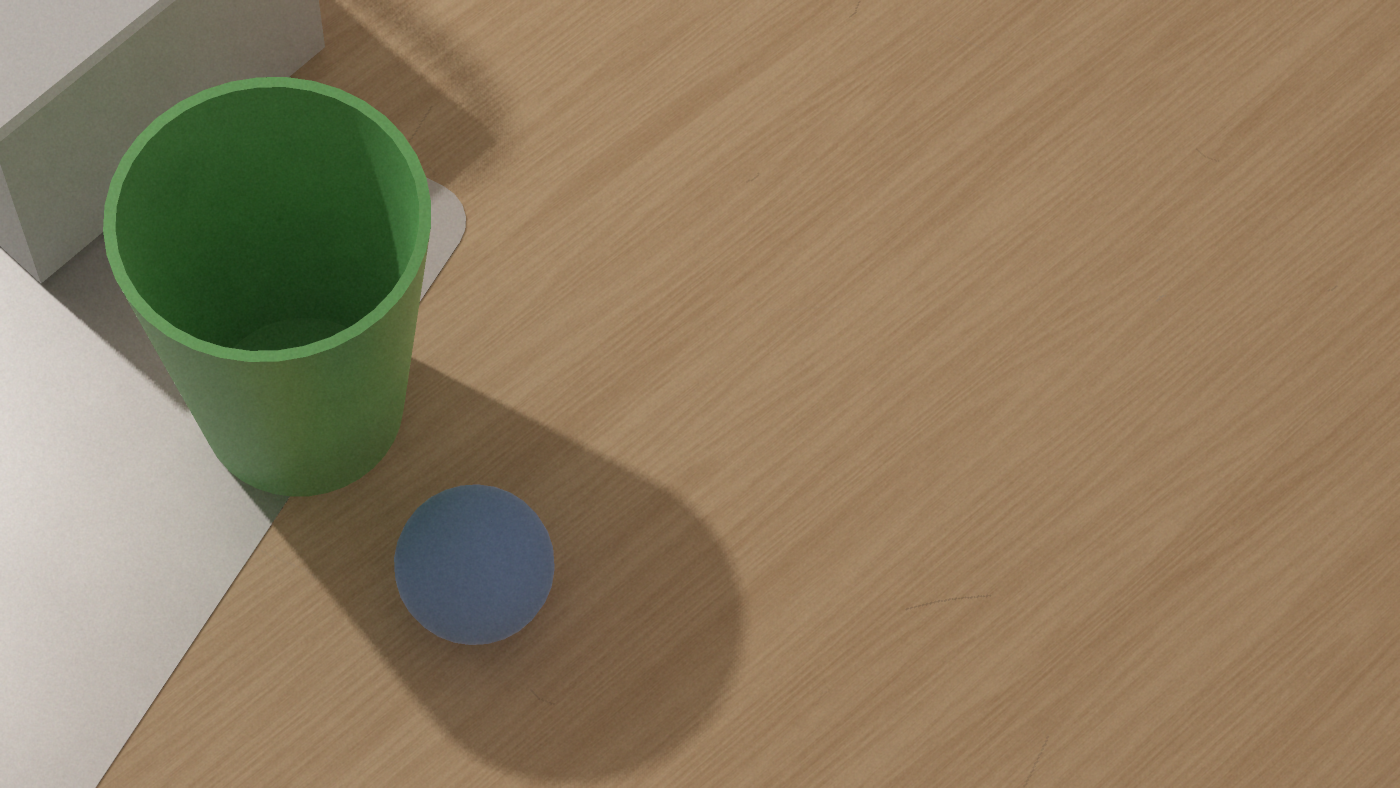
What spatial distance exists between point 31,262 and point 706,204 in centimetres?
19.4

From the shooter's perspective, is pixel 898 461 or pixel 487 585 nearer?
pixel 487 585

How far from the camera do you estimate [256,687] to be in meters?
0.790

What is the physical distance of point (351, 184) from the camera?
0.773 metres

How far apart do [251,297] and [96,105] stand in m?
0.068

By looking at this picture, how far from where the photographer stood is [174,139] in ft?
2.448

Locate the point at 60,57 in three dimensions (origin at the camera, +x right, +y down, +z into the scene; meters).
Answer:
(-0.170, -0.089, 0.779)

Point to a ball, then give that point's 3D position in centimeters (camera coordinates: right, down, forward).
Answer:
(474, 564), at (-5.9, 4.4, 76.4)

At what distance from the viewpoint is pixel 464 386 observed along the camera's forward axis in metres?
0.832

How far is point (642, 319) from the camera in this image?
844 mm

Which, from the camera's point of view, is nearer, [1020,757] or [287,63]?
[1020,757]

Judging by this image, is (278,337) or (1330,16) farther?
(1330,16)

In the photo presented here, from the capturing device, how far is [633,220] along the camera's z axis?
858 mm

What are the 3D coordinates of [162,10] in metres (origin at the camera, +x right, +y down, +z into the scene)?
(-0.145, -0.103, 0.789)

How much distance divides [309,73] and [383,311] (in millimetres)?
177

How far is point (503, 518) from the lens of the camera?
771 mm

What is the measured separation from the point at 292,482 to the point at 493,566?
0.235 feet

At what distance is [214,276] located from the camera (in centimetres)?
79.9
